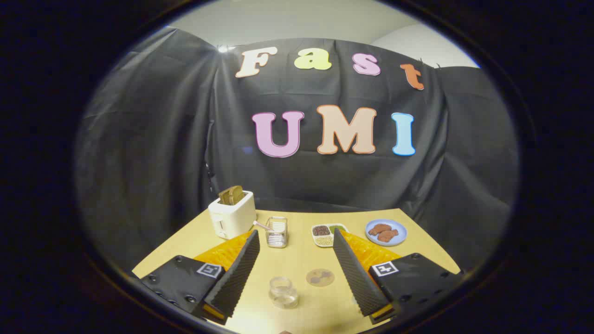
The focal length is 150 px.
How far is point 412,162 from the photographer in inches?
30.89

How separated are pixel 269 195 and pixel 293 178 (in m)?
0.193

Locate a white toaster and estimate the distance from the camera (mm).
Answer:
(232, 214), 443 mm

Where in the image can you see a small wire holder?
(276, 232)

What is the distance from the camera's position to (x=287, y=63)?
0.694m

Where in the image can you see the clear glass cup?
[283,292]

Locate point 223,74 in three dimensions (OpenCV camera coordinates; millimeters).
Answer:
(-504, -734, 682)

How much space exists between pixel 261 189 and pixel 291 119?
0.489 m

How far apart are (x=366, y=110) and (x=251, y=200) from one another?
80.2 centimetres

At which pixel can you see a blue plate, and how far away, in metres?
[386, 232], 0.514 metres

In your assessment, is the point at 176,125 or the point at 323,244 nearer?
the point at 323,244

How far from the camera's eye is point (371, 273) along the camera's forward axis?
6.3 cm

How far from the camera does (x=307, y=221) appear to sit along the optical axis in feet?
2.133

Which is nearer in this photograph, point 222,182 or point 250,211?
point 250,211

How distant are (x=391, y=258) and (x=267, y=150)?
81.8cm

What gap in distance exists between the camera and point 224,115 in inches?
29.91

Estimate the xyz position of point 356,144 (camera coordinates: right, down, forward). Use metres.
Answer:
(0.308, -0.182, 0.794)

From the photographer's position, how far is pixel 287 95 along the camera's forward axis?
2.443ft

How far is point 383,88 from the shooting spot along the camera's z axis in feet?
2.309

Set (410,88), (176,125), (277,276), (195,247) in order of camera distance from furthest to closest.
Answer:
(410,88) → (176,125) → (195,247) → (277,276)

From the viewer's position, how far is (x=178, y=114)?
551 mm
